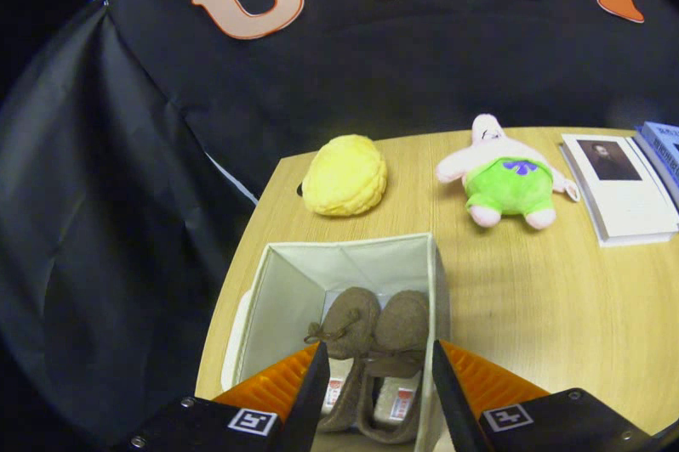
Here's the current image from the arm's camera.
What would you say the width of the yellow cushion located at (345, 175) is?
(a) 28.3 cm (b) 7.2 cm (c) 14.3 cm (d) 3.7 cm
c
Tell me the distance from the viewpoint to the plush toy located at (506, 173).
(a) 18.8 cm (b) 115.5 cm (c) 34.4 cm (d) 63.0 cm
c
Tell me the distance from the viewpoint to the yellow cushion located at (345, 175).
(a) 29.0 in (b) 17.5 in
b
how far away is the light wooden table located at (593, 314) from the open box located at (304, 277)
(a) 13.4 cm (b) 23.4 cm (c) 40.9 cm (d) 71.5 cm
c
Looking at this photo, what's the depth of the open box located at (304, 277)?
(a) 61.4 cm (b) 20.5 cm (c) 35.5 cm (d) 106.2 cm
c
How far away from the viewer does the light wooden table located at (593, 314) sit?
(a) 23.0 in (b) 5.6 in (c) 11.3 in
c
